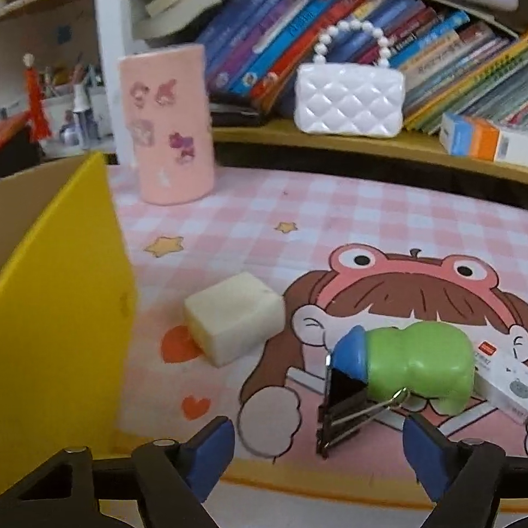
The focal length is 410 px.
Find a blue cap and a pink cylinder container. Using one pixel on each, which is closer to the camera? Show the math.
Blue cap: at (351, 351), depth ≈ 19.9 cm
Pink cylinder container: at (166, 107), depth ≈ 31.5 cm
Compare the depths: 19.9 < 31.5
Closer to the camera: blue cap
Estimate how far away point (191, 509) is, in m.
0.068
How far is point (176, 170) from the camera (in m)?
0.360
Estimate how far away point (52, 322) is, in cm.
14.0
